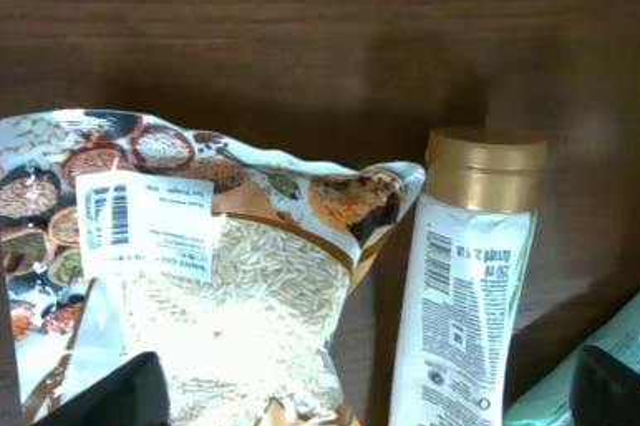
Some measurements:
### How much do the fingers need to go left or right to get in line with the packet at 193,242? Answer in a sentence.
The off-center distance of the packet at 193,242 from the gripper centerline is 6.6 centimeters to the left.

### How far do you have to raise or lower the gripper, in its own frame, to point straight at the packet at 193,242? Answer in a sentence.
The up/down move of the end effector in its own frame that lines it up with the packet at 193,242 is 3.3 centimeters down.

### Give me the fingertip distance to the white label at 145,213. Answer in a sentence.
The straight-line distance between the gripper tips and the white label at 145,213 is 13.1 centimeters.

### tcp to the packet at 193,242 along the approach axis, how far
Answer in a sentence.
Counting only the direction the gripper points, the packet at 193,242 is ahead of the jaw tips by 9.9 centimeters.

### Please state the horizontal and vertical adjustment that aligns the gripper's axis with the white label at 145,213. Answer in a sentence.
In the gripper's own frame, pointing the fingers straight at the white label at 145,213 calls for a shift of 8.2 centimeters to the left and 2.2 centimeters down.

